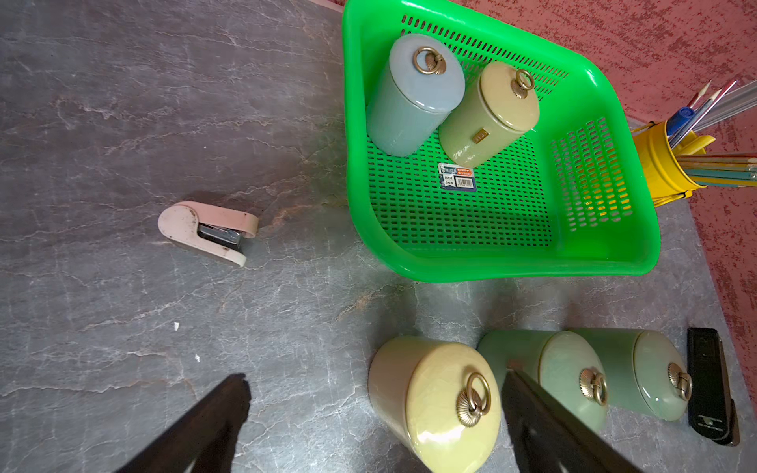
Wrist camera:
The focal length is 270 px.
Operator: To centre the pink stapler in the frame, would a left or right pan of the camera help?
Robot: Left
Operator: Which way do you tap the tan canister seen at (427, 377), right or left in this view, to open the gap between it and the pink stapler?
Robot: Right
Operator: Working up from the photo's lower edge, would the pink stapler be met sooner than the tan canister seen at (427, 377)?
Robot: No
